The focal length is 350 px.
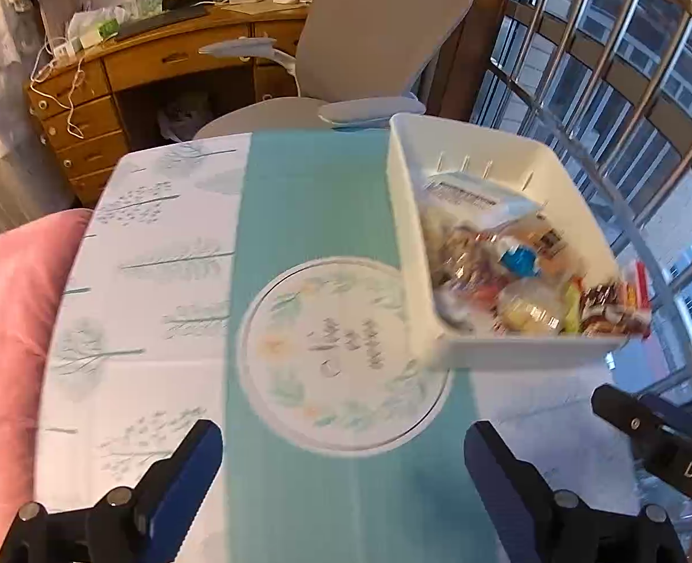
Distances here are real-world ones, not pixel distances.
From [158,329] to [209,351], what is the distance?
0.06 m

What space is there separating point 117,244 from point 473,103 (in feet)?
3.02

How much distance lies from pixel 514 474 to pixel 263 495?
0.23 meters

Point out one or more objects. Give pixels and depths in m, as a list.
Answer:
- counter (158,345): 0.310 m

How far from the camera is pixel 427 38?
0.60 meters

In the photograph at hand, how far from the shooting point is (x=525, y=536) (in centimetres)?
6.1

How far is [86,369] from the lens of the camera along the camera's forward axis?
286 millimetres

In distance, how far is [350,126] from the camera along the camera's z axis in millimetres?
536

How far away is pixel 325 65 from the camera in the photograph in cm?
82.4

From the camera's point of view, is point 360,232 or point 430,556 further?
point 360,232

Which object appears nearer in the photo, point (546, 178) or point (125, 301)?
point (125, 301)

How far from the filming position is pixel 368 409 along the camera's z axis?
0.29 meters

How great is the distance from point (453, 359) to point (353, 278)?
13.7 cm

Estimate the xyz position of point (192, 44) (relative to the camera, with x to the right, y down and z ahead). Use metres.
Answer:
(-0.457, -0.751, 0.833)

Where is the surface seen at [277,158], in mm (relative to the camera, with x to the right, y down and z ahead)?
(-97, -179, 483)

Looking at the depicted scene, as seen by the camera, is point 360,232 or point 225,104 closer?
point 360,232

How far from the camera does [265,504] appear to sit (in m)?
0.24

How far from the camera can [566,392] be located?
0.31 m
